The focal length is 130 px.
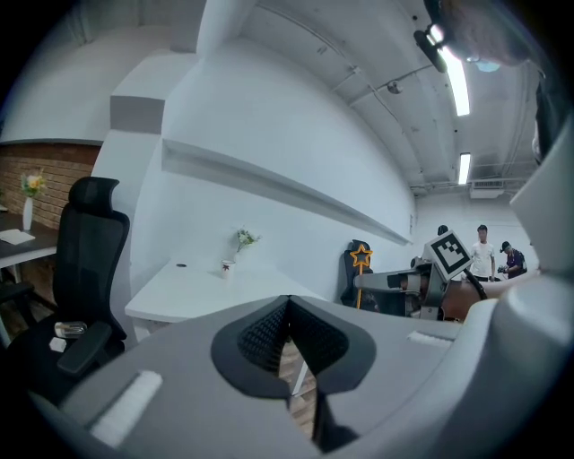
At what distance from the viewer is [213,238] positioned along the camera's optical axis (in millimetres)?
853

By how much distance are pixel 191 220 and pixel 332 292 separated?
62.31 inches

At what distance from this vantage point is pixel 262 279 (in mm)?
825

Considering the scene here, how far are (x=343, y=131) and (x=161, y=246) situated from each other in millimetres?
2074

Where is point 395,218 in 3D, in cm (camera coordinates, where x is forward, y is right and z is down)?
(216.8, 204.9, -20.1)

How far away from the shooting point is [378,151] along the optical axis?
1869 millimetres

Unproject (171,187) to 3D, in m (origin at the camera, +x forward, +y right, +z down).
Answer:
(0.699, -0.745, -0.266)

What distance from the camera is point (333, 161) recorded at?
1.215 metres

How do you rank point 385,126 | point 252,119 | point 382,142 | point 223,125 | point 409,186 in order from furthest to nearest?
1. point 409,186
2. point 382,142
3. point 385,126
4. point 252,119
5. point 223,125

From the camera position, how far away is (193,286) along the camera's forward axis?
0.500m

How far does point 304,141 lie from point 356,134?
1.059 metres

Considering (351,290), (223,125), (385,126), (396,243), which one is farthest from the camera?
(396,243)

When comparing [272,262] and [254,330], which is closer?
[254,330]

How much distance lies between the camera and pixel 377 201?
5.641ft

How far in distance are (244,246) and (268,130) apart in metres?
0.881

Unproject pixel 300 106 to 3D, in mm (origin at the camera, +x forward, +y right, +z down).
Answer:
(1019, 123, -1165)

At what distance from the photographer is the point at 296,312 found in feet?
0.305

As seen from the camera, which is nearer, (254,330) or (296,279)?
(254,330)

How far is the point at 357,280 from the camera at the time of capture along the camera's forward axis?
212 mm

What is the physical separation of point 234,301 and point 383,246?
8.709 ft

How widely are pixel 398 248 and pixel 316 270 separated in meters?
2.834

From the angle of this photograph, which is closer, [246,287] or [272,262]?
[246,287]

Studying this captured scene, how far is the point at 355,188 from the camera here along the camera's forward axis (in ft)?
4.615
